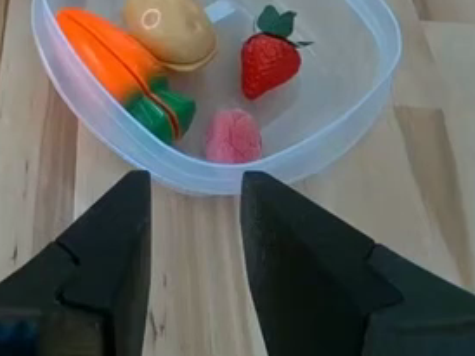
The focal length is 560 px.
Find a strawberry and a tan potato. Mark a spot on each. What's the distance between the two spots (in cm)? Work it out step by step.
Strawberry: pixel (267, 56), depth ≈ 29.2 cm
Tan potato: pixel (169, 21), depth ≈ 28.4 cm
Gap across the image ≈ 5.4 cm
Depth gap = 29.2 - 28.4 = 0.8 cm
Straight-line distance = √(gap across the image² + depth gap²) = √(5.4² + 0.8²) = 5.5 cm
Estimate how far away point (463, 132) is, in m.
0.325
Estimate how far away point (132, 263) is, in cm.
7.4
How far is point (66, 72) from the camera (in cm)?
26.8
